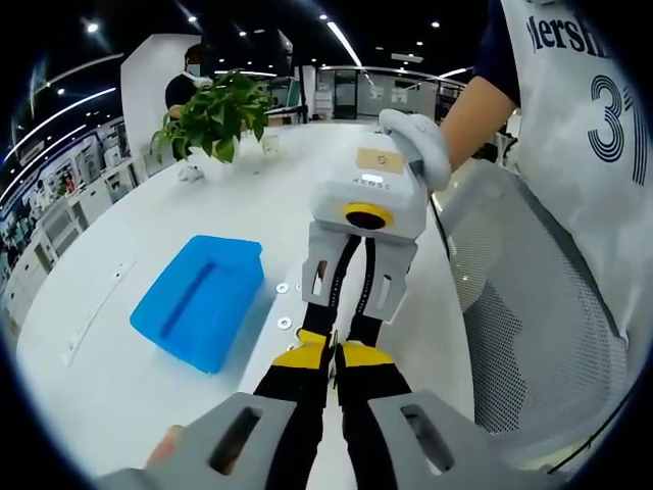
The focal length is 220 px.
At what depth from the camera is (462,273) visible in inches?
11.65

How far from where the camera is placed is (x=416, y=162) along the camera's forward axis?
0.353 feet

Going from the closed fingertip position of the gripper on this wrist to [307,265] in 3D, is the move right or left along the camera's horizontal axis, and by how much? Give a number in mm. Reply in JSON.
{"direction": "left", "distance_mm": 21}

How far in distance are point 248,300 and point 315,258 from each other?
13.1cm

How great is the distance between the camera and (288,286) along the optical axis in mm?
273

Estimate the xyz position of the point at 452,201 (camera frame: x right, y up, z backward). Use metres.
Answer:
(0.236, 0.084, -0.361)

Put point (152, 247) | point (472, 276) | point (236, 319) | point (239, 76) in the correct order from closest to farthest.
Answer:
point (236, 319) → point (472, 276) → point (152, 247) → point (239, 76)

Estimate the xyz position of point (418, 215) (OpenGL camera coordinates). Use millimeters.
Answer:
(50, 17, -113)

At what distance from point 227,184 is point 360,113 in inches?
242.20

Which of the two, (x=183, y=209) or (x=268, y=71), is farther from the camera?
(x=268, y=71)

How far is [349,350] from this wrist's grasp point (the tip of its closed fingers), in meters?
0.02

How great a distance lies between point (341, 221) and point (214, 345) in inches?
6.63

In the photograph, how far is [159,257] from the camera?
0.31 metres

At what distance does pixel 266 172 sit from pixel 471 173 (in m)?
0.56

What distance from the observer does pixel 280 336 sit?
0.22 meters

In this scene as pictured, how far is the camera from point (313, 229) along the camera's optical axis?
165 mm

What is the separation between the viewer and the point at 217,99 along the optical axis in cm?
42.7

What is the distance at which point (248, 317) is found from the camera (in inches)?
9.17

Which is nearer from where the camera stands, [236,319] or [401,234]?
[401,234]

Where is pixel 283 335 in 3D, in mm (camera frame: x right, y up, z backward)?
(-52, -99, -217)

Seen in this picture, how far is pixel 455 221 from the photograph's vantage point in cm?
34.9

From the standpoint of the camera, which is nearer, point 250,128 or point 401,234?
point 401,234

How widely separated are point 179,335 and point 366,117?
6.55 m

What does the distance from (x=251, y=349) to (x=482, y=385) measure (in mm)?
277

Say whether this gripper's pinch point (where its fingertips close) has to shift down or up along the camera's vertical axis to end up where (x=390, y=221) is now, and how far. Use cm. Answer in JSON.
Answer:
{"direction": "up", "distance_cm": 7.2}

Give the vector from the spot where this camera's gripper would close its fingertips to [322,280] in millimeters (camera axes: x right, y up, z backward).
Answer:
(-9, 32, -47)

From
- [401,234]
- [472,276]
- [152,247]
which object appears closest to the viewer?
[401,234]
